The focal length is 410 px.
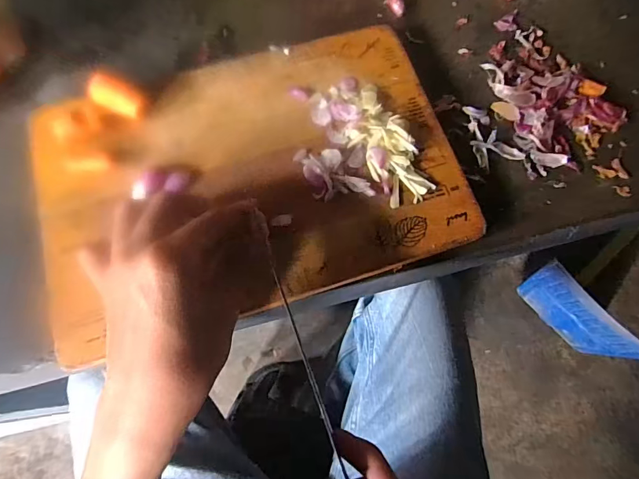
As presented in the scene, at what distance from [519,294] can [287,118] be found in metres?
0.932

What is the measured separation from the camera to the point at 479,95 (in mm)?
338

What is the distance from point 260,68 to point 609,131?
0.945 ft

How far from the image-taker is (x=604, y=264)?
1053 millimetres

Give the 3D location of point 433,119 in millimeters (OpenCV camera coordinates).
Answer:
(88, -93, 313)

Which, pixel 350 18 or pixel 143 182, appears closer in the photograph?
pixel 143 182

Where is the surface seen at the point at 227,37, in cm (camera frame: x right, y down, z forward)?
(-7.8, -17.3, 34.5)

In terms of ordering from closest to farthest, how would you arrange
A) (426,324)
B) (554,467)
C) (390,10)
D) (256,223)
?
(256,223) → (390,10) → (426,324) → (554,467)

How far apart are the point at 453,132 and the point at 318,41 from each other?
5.29 inches

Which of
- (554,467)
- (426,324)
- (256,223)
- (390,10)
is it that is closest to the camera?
(256,223)

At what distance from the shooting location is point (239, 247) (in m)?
0.254

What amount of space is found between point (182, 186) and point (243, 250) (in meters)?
0.073

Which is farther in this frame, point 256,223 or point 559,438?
point 559,438

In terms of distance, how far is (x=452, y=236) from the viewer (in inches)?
11.36

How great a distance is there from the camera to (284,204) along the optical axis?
290mm

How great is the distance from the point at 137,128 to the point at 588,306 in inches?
35.00

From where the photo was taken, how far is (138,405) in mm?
210

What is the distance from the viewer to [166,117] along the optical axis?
1.013ft

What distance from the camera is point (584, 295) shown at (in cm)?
82.6

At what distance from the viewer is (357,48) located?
333 mm

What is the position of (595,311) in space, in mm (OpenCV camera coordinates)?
(552, 143, 823)

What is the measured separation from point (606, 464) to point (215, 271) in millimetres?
1162
